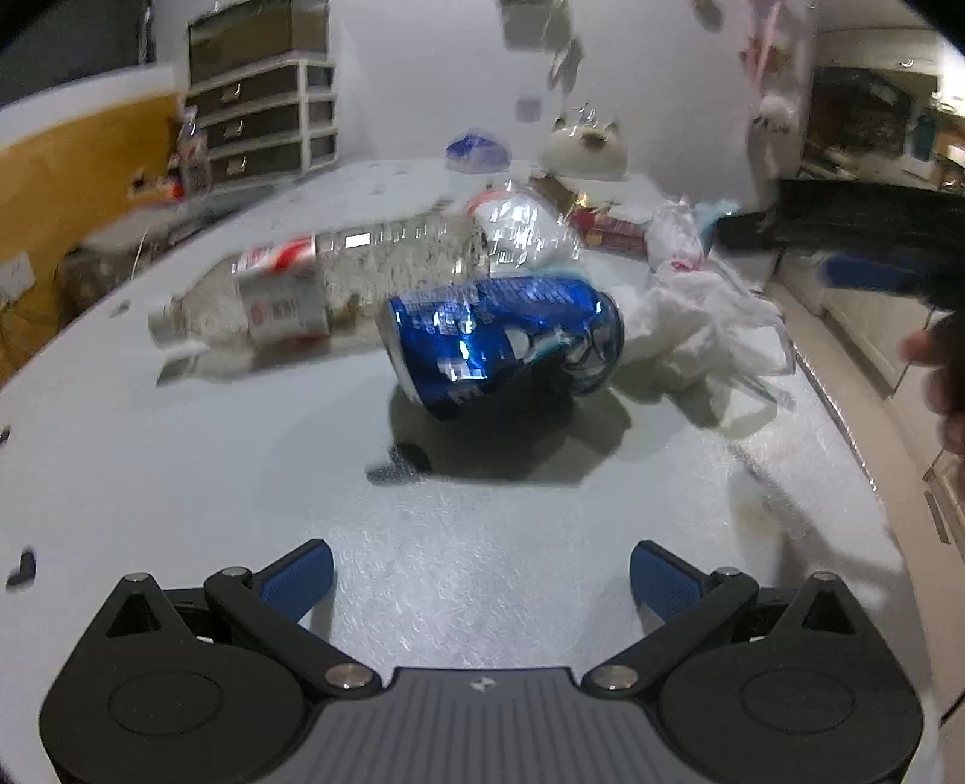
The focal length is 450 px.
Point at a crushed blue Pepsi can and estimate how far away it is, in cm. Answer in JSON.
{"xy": [460, 341], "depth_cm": 17.8}
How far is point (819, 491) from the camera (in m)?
0.18
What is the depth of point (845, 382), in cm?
163.0
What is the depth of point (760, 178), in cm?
81.3
